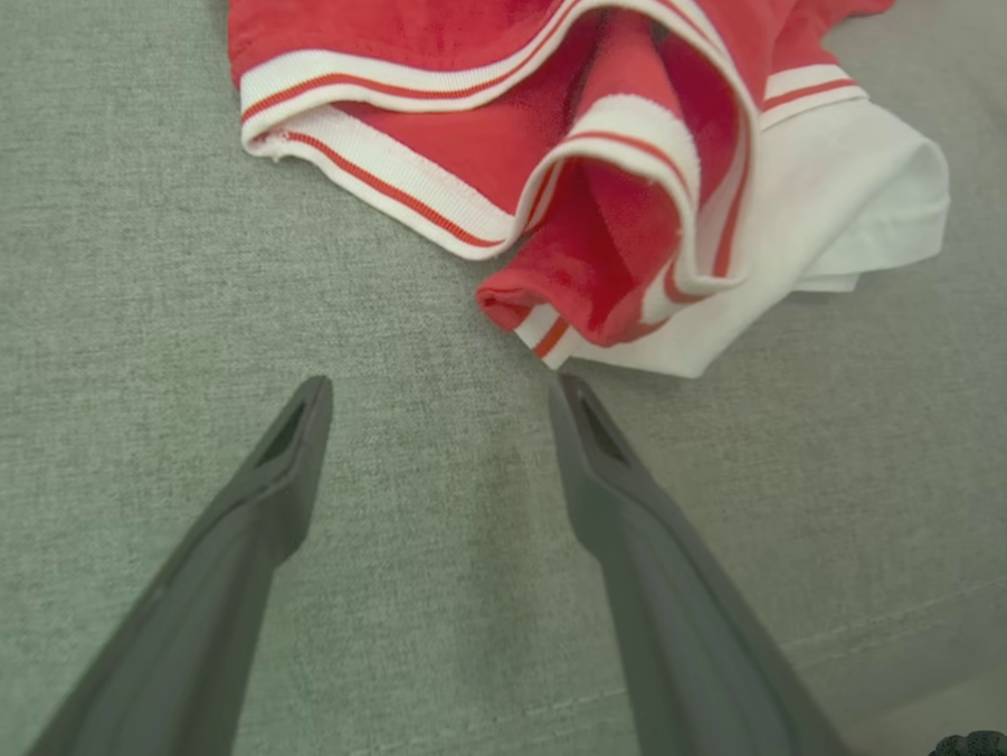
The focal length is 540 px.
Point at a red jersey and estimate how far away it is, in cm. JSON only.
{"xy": [435, 19], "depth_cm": 16.9}
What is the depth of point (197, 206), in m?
0.142
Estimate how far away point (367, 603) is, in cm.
11.6
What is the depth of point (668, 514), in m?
0.076
